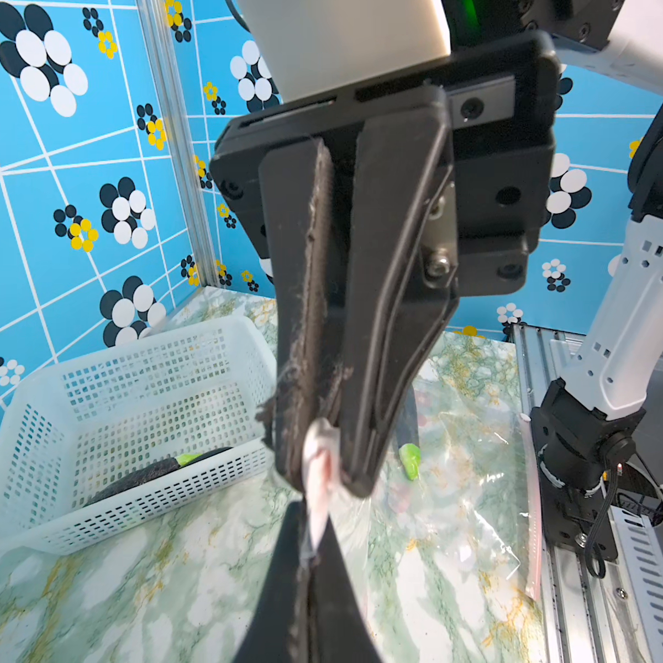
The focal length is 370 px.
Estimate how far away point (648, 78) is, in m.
0.205
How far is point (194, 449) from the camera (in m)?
0.563
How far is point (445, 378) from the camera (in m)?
0.655
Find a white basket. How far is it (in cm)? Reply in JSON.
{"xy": [162, 396], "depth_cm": 63.8}
